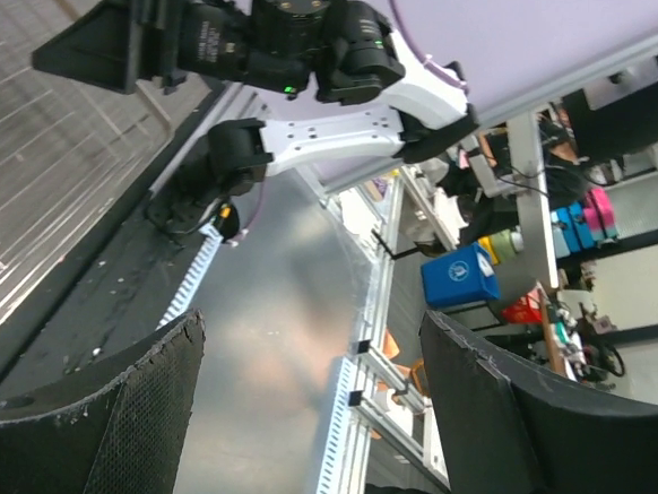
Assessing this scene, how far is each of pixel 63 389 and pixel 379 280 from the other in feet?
3.342

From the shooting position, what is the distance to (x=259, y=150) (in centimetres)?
56.3

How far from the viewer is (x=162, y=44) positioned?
13.37 inches

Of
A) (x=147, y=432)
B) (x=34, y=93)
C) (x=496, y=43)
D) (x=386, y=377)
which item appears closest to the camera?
(x=147, y=432)

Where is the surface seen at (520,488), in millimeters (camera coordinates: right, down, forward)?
(34, 43, 78)

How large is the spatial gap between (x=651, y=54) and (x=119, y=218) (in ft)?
2.748

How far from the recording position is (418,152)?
626mm

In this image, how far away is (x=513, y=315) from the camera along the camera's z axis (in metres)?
3.791

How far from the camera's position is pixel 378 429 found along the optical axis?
0.844 metres

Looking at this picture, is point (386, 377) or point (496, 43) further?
point (386, 377)

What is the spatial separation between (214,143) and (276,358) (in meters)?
0.343

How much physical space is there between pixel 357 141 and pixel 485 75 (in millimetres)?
340

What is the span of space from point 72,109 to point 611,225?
5.212 m

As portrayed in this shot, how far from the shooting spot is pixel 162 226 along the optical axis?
1.901 feet

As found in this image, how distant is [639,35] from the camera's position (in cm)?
70.0

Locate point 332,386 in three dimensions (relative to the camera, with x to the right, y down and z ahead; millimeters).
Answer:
(7, 251, 800)

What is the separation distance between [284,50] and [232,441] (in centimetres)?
48.1

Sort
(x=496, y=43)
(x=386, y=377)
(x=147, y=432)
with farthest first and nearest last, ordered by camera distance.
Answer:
1. (x=386, y=377)
2. (x=496, y=43)
3. (x=147, y=432)

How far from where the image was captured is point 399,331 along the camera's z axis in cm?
319.8

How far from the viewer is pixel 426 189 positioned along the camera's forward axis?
159.1 cm

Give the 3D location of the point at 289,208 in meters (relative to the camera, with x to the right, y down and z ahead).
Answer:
(-0.075, -0.073, 0.852)

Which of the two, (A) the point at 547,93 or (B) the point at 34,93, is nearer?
(B) the point at 34,93

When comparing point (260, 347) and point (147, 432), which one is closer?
point (147, 432)
